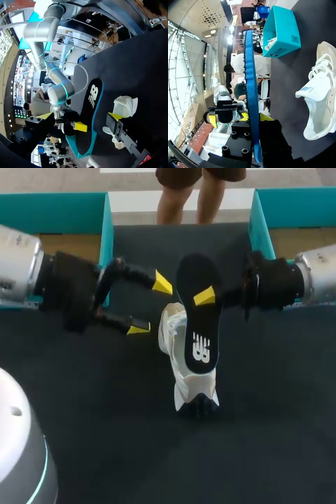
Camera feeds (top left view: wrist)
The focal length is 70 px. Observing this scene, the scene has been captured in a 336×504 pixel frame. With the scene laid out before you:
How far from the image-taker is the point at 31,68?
5163 mm

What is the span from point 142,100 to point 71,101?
0.92 metres

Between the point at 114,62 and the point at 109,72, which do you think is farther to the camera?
the point at 109,72

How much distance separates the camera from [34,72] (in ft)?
17.57

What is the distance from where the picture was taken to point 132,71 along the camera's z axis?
318mm

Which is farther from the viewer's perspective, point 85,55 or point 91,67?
point 85,55

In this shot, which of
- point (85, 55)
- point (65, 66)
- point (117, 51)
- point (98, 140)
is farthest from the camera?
point (65, 66)

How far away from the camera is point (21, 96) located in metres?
4.63

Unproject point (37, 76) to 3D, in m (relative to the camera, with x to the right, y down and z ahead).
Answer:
(-4.110, -0.720, 5.584)

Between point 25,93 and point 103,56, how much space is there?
6.86 meters

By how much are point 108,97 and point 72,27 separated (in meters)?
1.80

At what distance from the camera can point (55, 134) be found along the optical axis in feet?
5.12

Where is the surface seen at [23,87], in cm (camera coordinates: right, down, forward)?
(-514.6, 27.8, 473.2)

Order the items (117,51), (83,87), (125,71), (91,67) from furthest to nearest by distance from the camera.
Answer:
(83,87)
(91,67)
(117,51)
(125,71)

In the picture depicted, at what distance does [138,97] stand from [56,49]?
4.66 meters

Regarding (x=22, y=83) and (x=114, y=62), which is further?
(x=22, y=83)

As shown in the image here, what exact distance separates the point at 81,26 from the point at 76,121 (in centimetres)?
196.9

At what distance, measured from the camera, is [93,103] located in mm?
184

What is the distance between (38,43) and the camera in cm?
33.1

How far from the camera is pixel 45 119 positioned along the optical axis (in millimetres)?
75

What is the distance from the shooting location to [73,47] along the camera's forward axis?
3745 millimetres

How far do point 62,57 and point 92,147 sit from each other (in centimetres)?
237.4

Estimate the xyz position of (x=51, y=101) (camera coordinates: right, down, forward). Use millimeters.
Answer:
(-189, 100, 401)
